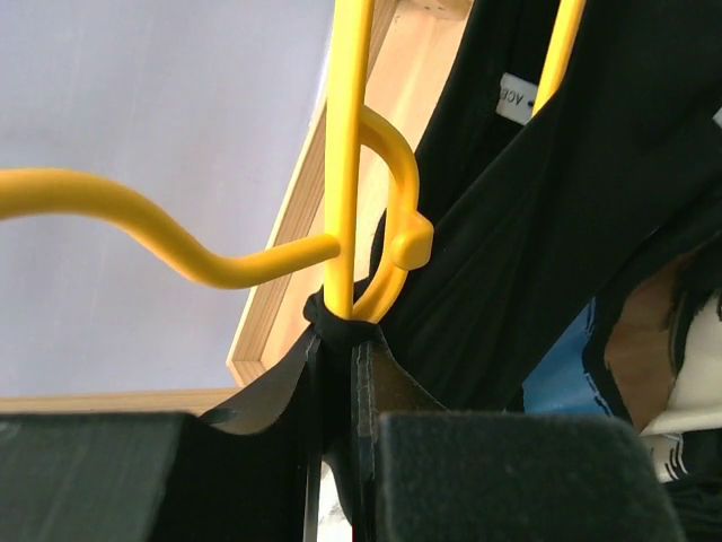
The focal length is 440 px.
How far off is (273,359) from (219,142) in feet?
1.053

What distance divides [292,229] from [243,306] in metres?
0.178

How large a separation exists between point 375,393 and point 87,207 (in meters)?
0.059

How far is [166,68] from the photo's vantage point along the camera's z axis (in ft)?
1.826

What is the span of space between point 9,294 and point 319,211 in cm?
39.1

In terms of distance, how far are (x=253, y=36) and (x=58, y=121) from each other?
0.271m

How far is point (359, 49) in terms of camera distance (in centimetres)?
8.4

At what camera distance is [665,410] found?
26.8 centimetres

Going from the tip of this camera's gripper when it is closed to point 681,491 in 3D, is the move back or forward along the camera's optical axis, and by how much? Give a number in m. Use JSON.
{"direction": "forward", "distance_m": 0.107}

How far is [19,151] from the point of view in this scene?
1.622 feet

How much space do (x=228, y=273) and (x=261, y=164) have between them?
613 millimetres

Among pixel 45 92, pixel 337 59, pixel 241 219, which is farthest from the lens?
pixel 241 219

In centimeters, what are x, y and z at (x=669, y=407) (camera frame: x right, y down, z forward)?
(18.6, 7.9, 26.7)

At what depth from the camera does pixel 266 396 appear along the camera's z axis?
3.31 inches

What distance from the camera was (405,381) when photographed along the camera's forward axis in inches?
3.64

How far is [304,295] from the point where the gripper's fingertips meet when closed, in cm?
47.3

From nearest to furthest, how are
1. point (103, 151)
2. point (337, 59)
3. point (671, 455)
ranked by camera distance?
point (337, 59) → point (671, 455) → point (103, 151)

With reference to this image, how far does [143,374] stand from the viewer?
2.125ft

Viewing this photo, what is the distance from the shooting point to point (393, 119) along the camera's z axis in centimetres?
51.6

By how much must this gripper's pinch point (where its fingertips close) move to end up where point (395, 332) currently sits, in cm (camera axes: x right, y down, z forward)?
(1.6, -0.2, -1.4)

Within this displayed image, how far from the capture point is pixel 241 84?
61.5 centimetres

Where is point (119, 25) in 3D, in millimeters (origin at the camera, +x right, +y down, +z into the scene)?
(-291, -297, 516)

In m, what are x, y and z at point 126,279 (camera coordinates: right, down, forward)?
(-0.324, 0.003, 0.598)

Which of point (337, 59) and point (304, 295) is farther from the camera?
point (304, 295)

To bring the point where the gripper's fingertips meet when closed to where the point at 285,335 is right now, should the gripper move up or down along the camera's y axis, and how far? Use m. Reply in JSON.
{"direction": "down", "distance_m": 0.067}

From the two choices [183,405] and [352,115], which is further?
[183,405]

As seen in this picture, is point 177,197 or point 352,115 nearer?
point 352,115
